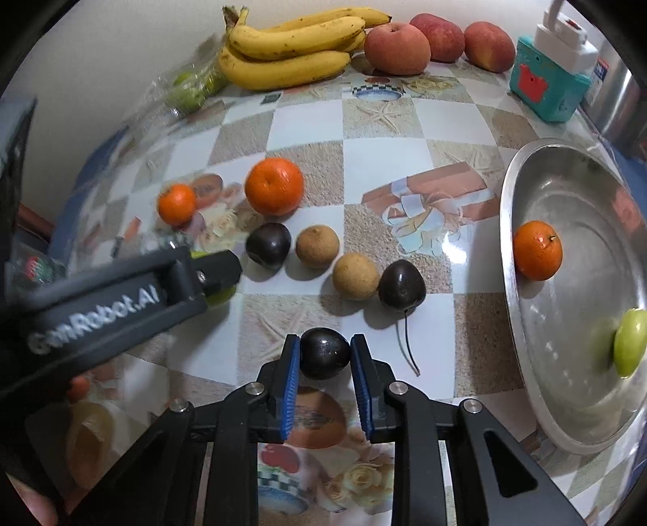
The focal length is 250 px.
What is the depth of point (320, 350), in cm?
11.7
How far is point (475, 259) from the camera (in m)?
0.134
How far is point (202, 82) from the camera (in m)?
0.220
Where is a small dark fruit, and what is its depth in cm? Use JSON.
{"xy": [324, 347], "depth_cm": 11.7}
